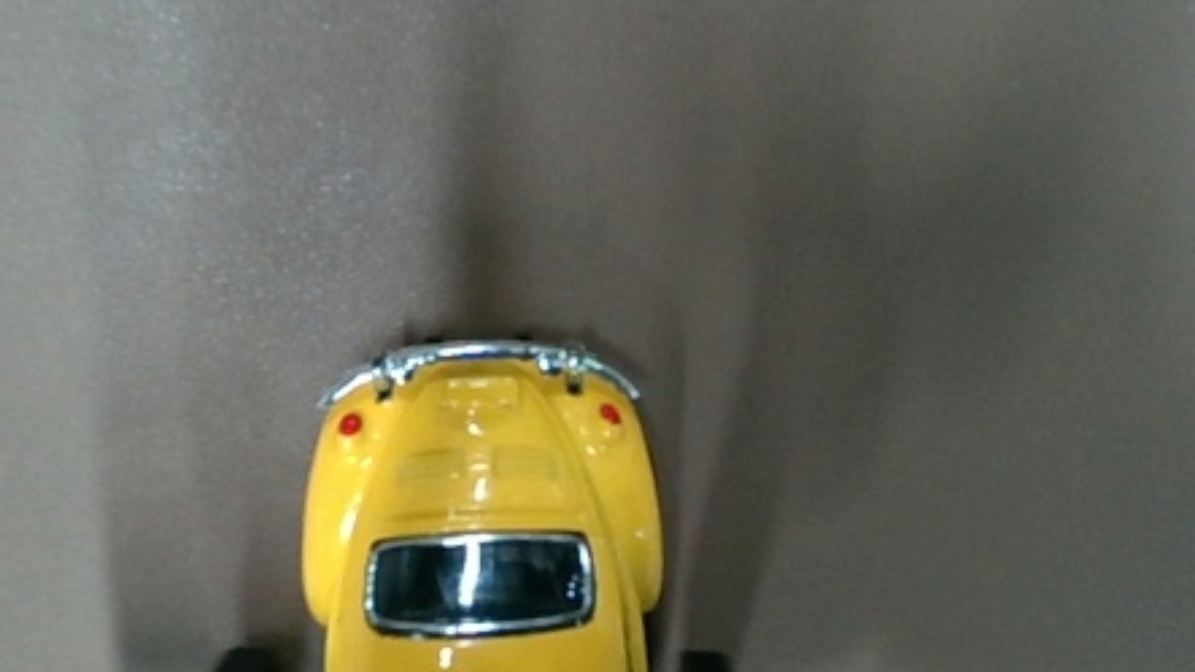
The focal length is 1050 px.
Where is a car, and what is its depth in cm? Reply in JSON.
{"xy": [484, 565], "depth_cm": 11.7}
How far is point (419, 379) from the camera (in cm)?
13.0
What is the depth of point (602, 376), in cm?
13.4
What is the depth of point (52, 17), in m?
0.131
